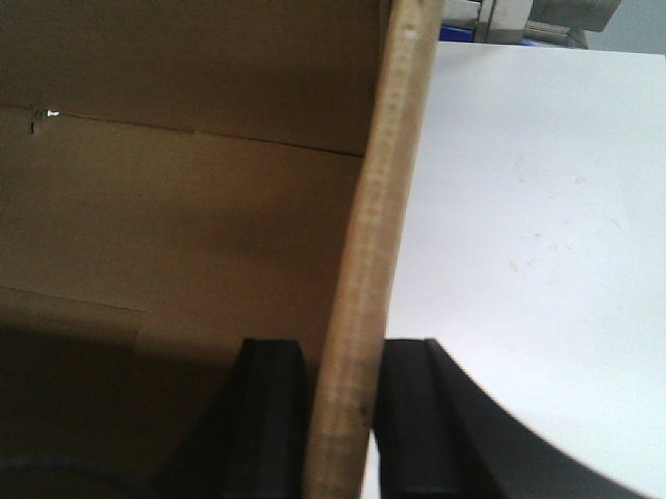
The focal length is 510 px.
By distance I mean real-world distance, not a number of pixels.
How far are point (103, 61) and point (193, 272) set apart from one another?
0.436 feet

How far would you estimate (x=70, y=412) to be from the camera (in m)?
0.294

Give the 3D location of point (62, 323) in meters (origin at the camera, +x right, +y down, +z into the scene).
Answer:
(-0.167, 0.057, 0.322)

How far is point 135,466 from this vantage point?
28.3 centimetres

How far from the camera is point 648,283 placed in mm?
498

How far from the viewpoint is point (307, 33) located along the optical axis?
210mm

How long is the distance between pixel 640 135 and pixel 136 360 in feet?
1.941

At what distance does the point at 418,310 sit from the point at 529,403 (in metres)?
0.124

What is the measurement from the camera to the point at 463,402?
0.083 meters

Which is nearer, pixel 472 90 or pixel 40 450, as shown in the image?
pixel 40 450

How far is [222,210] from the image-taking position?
340 mm

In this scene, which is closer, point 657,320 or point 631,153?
point 657,320

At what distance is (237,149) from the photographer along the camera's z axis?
35.4 centimetres

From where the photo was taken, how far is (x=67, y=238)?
13.33 inches

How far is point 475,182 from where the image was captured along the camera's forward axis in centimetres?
58.3

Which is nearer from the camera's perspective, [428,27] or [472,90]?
[428,27]

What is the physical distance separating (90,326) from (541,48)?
65.9 cm

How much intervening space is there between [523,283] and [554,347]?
0.223 feet

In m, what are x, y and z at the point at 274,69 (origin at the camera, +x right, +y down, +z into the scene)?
(-0.029, -0.080, 0.255)

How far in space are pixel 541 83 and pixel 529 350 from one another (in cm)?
37.1

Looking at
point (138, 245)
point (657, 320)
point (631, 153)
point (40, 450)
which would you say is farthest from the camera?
point (631, 153)

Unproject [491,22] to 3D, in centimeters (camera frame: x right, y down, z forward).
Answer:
(21.3, -28.1, 69.5)

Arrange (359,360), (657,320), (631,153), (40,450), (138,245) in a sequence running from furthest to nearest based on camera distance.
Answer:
(631,153), (657,320), (138,245), (40,450), (359,360)
